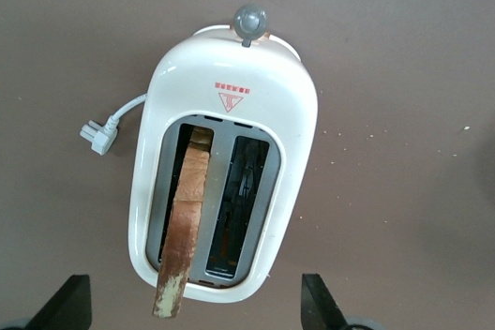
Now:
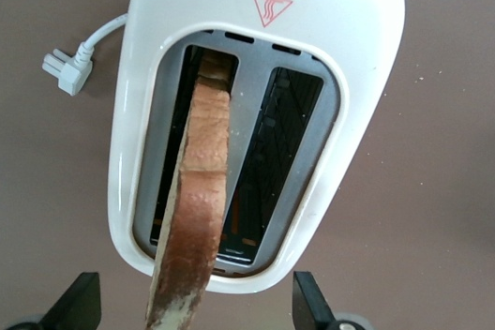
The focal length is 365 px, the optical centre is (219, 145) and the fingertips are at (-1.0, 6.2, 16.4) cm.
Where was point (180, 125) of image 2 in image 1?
[178, 174]
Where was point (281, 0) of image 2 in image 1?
[236, 97]
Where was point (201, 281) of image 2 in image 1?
[186, 267]
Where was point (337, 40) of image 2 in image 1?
[273, 119]
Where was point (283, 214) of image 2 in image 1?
[252, 237]
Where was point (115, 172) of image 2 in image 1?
[134, 208]
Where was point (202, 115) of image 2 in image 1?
[189, 167]
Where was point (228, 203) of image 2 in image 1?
[213, 230]
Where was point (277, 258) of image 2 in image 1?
[250, 271]
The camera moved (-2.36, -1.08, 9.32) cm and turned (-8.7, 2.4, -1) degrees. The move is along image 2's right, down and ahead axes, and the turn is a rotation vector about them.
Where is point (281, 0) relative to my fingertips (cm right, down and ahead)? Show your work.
Match in image 1: (236, 97)
Lens distortion: small
Without the rotation = (236, 97) rotated by (8.7, -2.4, 1) degrees = (222, 39)
Shift in x = 222 - 281 = -59 px
Pixels from centre = 222 - 219 = 3 px
Depth = (focal length * move right - pixels from centre * move ahead) / shift = (365 * (-2.36) - 3 * 9.32) / (-59) = (-861.4 - 27.96) / (-59) = -889.36 / (-59) = 15.1 cm
Right of the camera = (x - centre x) * depth / focal length = (281 - 219) * 15.1 / 365 = 2.6 cm
Down from the camera = (y - centre y) * depth / focal length = (0 - 145) * 15.1 / 365 = -6.0 cm
Offset = (right, down, depth) - fingertips = (2.6, -6.0, 15.1) - (-1.0, 6.2, 16.4) = (3.6, -12.2, -1.3) cm
Between the fingers? no
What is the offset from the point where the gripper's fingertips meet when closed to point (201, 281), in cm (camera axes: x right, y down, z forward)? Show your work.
Match in image 1: (186, 267)
Lens distortion: small
Without the rotation = (186, 267) rotated by (8.7, -2.4, 1) degrees = (170, 208)
Shift in y = 208 - 281 = -73 px
Pixels from centre = 208 - 145 = 63 px
Depth = (focal length * move down - pixels from centre * move ahead) / shift = (365 * (-1.08) - 63 * 9.32) / (-73) = (-394.2 - 587.16) / (-73) = -981.36 / (-73) = 13.4 cm
Right of the camera = (x - centre x) * depth / focal length = (201 - 219) * 13.4 / 365 = -0.7 cm
Down from the camera = (y - centre y) * depth / focal length = (281 - 145) * 13.4 / 365 = 5.0 cm
Offset = (right, down, depth) - fingertips = (-0.7, 5.0, 13.4) - (-1.0, 6.2, 16.4) = (0.3, -1.2, -3.0) cm
Between the fingers? maybe
